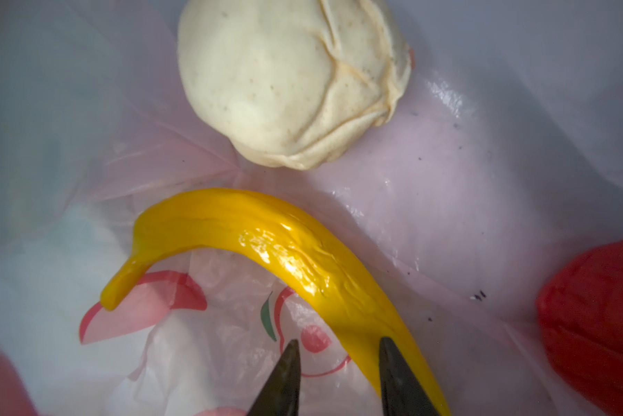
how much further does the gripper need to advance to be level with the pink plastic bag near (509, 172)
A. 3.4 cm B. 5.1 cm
B
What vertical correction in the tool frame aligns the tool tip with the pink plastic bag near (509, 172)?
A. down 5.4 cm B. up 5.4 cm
B
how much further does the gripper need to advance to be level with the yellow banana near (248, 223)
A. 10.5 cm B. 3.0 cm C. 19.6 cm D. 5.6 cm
B
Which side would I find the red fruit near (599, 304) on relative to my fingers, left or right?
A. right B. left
A
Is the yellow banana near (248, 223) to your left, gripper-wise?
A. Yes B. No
A
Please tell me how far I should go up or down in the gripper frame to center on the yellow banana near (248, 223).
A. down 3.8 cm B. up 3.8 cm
B
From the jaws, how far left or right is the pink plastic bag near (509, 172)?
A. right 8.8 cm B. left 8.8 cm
A
